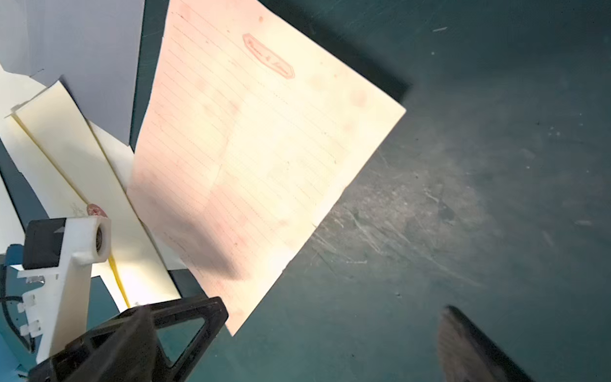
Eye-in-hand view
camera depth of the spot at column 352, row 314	23.5 centimetres
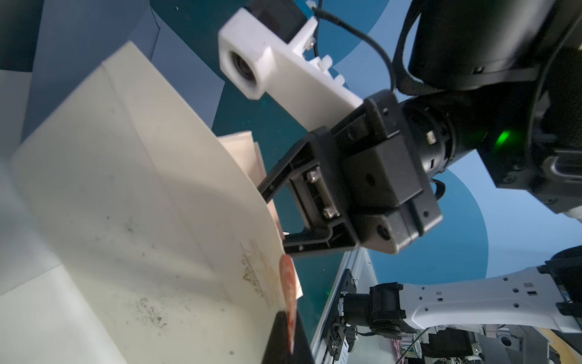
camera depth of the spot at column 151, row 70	9.0 centimetres
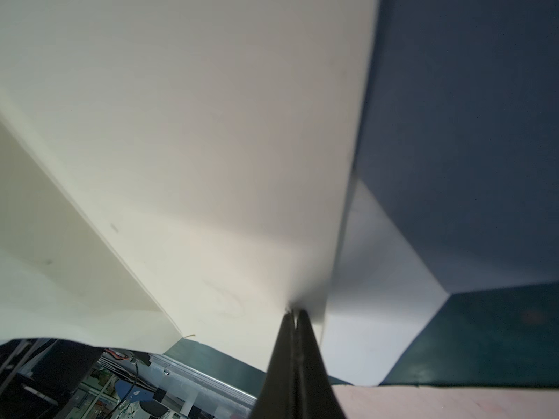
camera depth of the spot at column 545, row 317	6.0 centimetres
